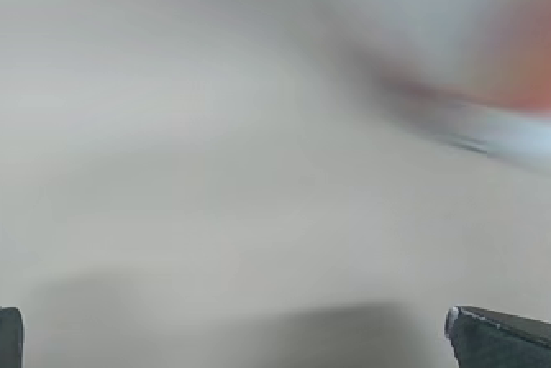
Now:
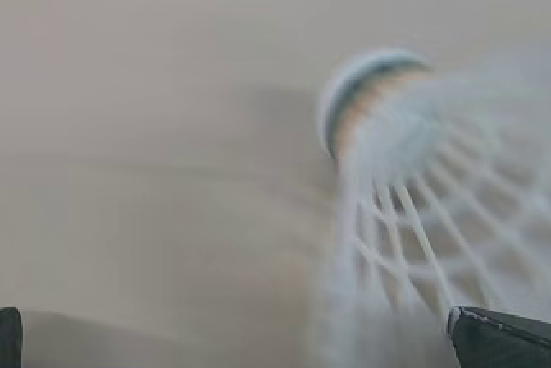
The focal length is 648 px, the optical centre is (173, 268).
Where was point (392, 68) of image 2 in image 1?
out of view
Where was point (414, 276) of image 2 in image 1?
out of view
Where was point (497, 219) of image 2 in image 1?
out of view
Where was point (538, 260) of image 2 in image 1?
out of view
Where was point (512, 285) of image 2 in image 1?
out of view
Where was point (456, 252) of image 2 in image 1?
out of view
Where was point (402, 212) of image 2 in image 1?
out of view
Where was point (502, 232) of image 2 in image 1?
out of view
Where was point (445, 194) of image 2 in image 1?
out of view
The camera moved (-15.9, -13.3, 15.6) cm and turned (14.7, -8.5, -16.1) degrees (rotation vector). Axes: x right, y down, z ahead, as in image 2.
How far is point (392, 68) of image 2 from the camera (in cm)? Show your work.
Same point in image 1: out of view, so can't triangulate
Depth by eye ≈ 12.7 cm
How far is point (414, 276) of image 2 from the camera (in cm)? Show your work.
Same point in image 1: out of view, so can't triangulate
Depth by eye ≈ 10.8 cm
